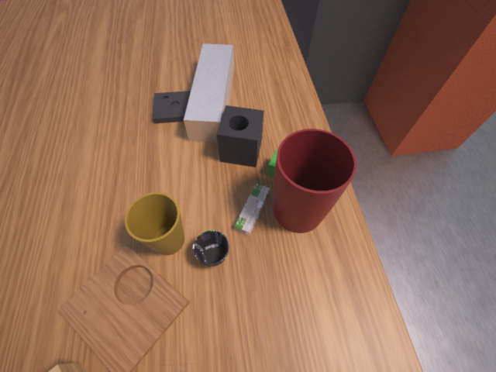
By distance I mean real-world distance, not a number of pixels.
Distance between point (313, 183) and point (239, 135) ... 14.3 centimeters
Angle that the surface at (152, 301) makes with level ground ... 0 deg
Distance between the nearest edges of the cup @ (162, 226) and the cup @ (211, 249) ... 2.1 centimeters
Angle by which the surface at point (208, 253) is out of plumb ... 90 deg
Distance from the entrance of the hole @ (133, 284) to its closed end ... 1.2 centimeters
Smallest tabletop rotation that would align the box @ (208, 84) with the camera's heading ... 4 deg
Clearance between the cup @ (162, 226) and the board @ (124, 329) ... 1.9 centimeters
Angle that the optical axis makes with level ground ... 60 deg
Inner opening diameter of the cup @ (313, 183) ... 9.2 centimeters
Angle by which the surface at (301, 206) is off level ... 88 deg
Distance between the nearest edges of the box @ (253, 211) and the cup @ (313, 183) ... 1.3 centimeters
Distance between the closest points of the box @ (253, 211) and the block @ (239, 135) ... 4.1 centimeters
